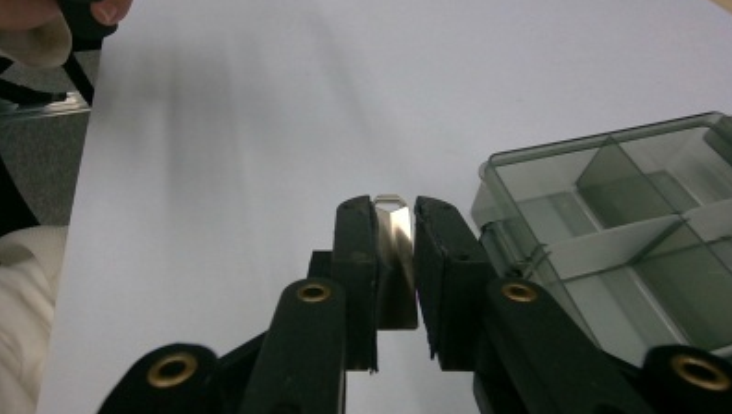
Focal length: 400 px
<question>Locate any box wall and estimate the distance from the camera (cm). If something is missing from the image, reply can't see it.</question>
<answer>column 525, row 182, 19.9 cm</answer>
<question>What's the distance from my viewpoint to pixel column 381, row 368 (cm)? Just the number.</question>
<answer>16.4</answer>
